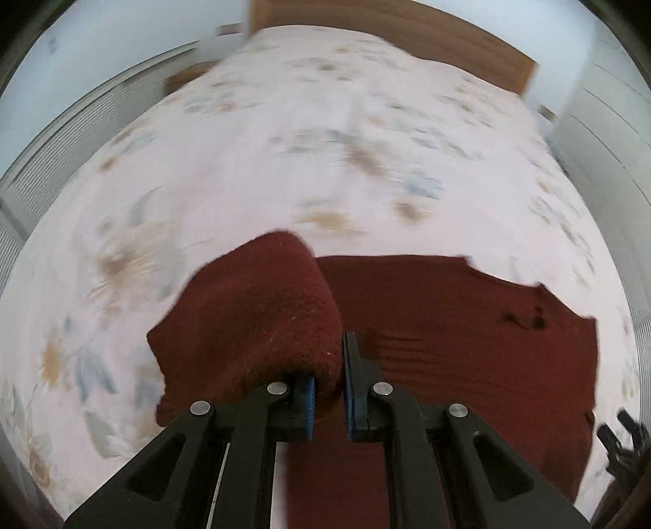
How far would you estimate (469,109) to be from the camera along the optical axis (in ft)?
2.75

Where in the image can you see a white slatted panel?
(81, 121)

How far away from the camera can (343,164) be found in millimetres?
451

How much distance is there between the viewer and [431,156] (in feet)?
1.74

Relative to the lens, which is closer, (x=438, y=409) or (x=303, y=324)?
(x=438, y=409)

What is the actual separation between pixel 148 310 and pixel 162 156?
36.5cm

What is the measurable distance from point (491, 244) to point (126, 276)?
60.9 cm

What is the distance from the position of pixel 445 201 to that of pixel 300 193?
277 millimetres

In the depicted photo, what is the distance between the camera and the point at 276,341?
92 millimetres

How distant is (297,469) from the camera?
19.3cm

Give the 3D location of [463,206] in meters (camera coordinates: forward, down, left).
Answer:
(0.441, -0.138, -0.276)

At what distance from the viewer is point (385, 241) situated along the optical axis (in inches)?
14.16

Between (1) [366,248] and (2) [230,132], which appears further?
(2) [230,132]

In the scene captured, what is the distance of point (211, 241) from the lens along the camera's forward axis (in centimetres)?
32.3

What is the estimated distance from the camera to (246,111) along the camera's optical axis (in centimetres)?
55.4

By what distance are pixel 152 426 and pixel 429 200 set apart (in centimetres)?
55.0

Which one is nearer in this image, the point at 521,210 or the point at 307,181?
the point at 307,181

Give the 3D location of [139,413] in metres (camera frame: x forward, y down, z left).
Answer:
(0.195, 0.159, 0.215)
